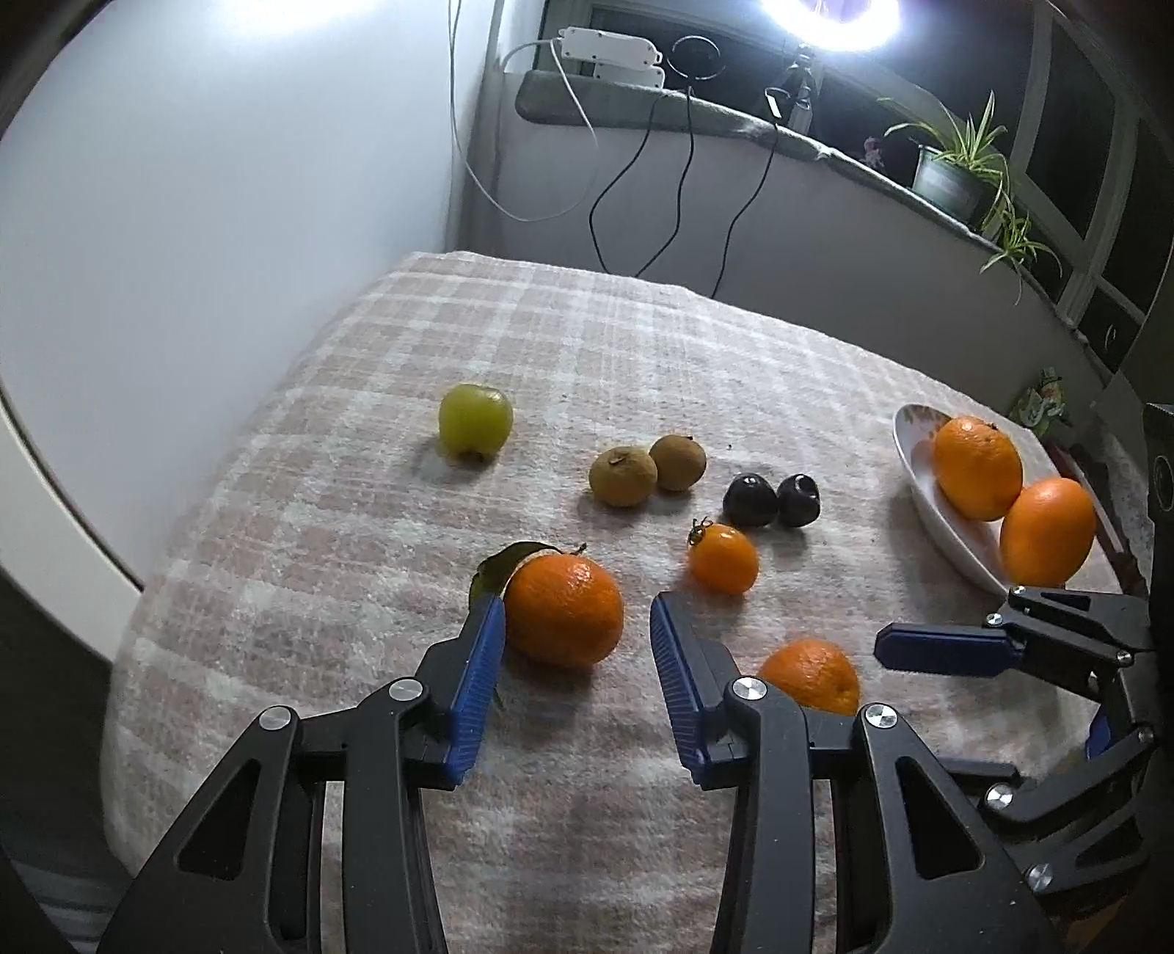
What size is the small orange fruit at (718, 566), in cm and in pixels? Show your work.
Physical size ≈ 2.6 cm
Opposite edges: (711, 591), (732, 526)
Size in the image = √((732 - 711)² + (591 - 526)²) = 68 px
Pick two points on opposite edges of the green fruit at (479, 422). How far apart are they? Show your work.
Physical size ≈ 3.3 cm
Opposite edges: (438, 420), (513, 425)
Size in the image = √((513 - 438)² + (425 - 420)²) = 75 px
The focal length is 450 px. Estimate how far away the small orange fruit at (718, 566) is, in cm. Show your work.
Depth = focal length × physical size / size in the image = 450 × 2.6 / 68 = 17.2 cm
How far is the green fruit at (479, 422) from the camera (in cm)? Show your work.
Depth = focal length × physical size / size in the image = 450 × 3.3 / 75 = 19.8 cm
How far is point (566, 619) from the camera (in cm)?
12.2
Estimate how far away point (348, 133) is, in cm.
21.4
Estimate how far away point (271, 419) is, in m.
0.195
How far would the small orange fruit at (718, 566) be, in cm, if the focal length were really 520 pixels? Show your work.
Depth = focal length × physical size / size in the image = 520 × 2.6 / 68 = 19.9 cm
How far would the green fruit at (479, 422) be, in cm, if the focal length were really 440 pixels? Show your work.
Depth = focal length × physical size / size in the image = 440 × 3.3 / 75 = 19.4 cm
